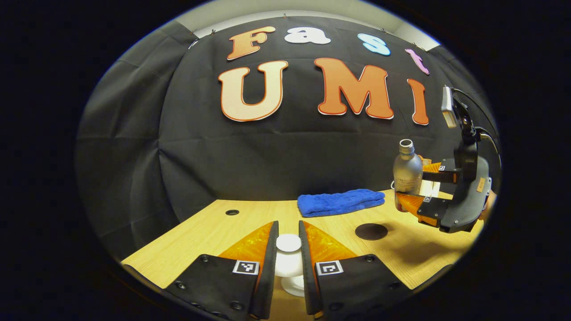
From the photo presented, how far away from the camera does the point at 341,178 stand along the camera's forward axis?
1.919 feet

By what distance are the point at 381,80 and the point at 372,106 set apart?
0.566 feet

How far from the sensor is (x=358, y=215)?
1.349 feet

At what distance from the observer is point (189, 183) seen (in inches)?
23.06

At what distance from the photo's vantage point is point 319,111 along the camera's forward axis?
0.52 meters

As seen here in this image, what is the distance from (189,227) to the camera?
342mm

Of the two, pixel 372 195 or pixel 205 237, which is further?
pixel 372 195

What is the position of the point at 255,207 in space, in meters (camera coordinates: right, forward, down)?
(-0.131, 0.582, 0.214)

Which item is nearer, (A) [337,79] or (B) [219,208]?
(A) [337,79]

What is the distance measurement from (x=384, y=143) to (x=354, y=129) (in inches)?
6.68

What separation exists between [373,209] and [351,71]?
2.143ft

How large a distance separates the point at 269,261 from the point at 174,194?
0.73 m

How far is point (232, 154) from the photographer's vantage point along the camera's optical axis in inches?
23.67

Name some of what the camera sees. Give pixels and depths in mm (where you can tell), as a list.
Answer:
- lid (288, 244): 99 mm
- bottle (407, 174)
- table (214, 232): 345 mm
- towel (340, 201): 492 mm
- coaster (371, 231): 293 mm

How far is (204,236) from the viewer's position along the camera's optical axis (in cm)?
30.7

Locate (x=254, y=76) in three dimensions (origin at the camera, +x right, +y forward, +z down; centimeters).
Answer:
(-14.1, 52.2, -44.9)

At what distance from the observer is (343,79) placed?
1.530 ft
